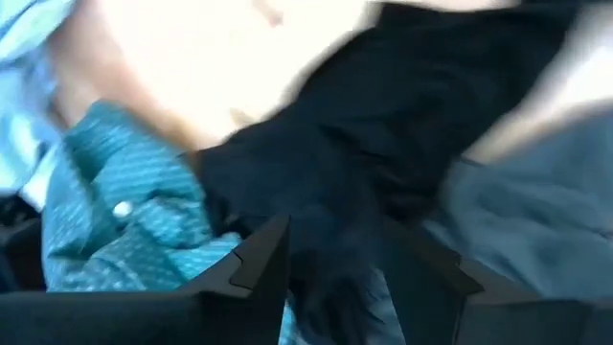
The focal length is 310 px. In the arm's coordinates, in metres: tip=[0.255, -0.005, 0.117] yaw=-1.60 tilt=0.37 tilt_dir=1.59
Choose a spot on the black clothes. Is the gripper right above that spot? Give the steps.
Black clothes: pixel (383, 125)
Where the gripper would land: (382, 149)
Error right in the picture ≈ 0.000 m
Error up in the picture ≈ 0.016 m
Picture right, in the arm's axes = (cos(yaw), sin(yaw)) = (cos(-1.60), sin(-1.60)) = (-0.029, -1.000)
Picture up, in the arm's axes = (-sin(yaw), cos(yaw)) = (1.000, -0.029)
Move = error right × picture right + error up × picture up = 0.000 × (-0.029, -1.000) + 0.016 × (1.000, -0.029) = (0.016, 0.000) m
Goal = tip + move = (0.255, -0.005) + (0.016, 0.000) = (0.271, -0.005) m
Distance to move = √(0.016² + 0.000²) = 0.016 m
Lined up (within 0.02 m)? 0.016 < 0.02, so yes
